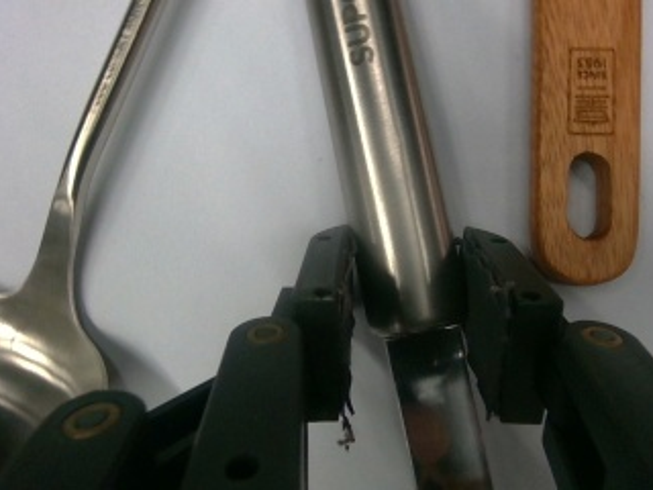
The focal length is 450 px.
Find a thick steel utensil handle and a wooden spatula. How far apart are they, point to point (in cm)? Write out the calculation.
Thick steel utensil handle: pixel (409, 270), depth ≈ 8.6 cm
Wooden spatula: pixel (586, 29), depth ≈ 10.3 cm
Offset across the image ≈ 7.0 cm
Depth offset = 10.3 - 8.6 = 1.7 cm
Straight-line distance = √(offset across the image² + depth offset²) = √(7.0² + 1.7²) = 7.2 cm
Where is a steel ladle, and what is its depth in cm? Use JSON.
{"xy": [15, 360], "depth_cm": 10.7}
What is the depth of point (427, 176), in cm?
8.7
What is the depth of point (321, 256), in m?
0.08
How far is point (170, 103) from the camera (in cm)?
11.5
